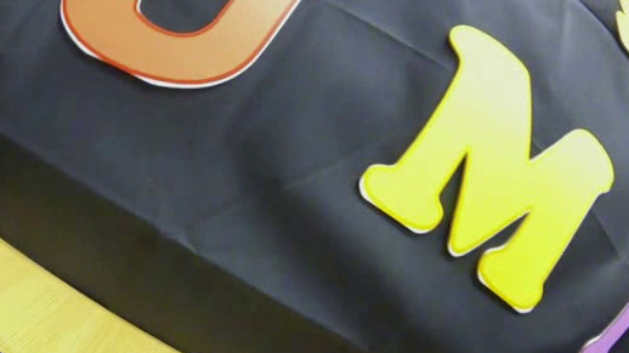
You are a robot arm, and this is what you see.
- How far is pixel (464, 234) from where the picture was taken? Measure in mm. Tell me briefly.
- About 478 mm.
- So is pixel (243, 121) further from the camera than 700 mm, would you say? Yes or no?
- no
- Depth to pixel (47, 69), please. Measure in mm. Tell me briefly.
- 388 mm from the camera.
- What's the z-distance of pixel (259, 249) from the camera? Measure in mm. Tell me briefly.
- Roughly 441 mm from the viewpoint.
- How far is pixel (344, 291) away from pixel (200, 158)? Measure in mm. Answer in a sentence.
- I'd say 250 mm.
